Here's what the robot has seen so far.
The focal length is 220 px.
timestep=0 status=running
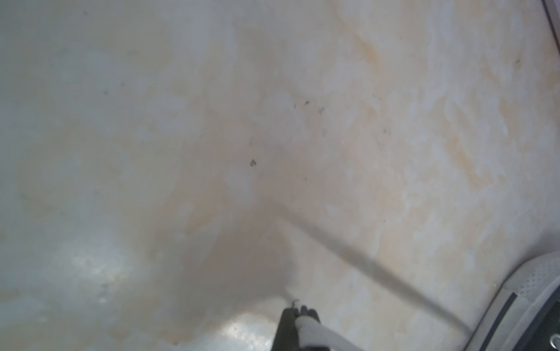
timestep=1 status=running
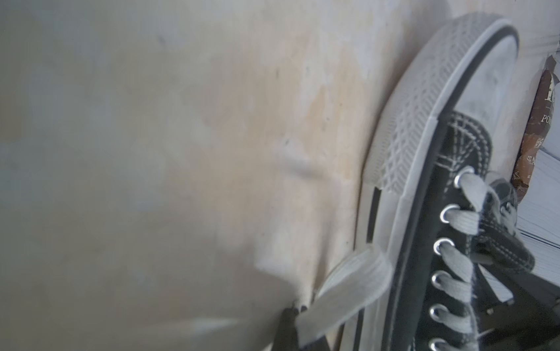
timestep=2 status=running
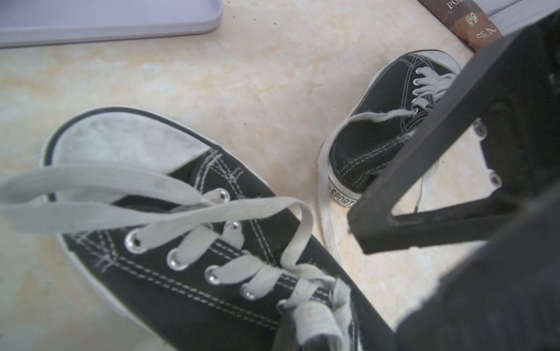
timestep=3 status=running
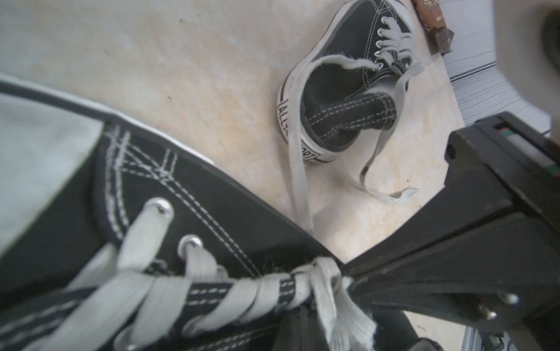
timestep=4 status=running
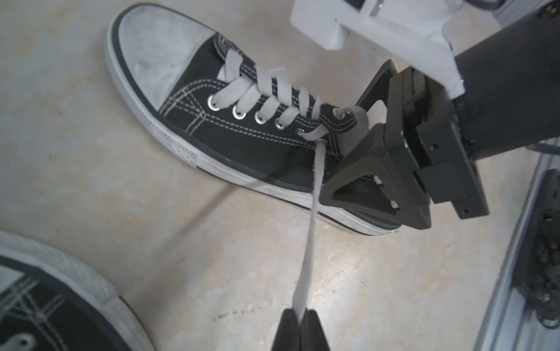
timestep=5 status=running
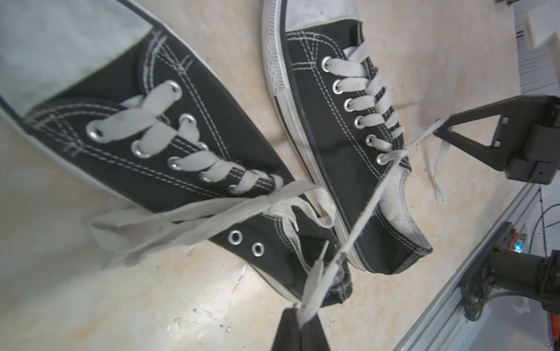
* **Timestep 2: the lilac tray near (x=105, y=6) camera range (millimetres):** 188
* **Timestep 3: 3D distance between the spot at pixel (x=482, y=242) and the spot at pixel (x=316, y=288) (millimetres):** 62
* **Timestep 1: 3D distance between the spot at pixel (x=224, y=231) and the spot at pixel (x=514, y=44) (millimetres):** 151
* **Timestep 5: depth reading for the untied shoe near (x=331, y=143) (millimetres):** 175
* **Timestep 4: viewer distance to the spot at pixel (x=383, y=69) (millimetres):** 148
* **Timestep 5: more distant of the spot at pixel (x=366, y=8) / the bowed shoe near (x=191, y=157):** spot at pixel (x=366, y=8)
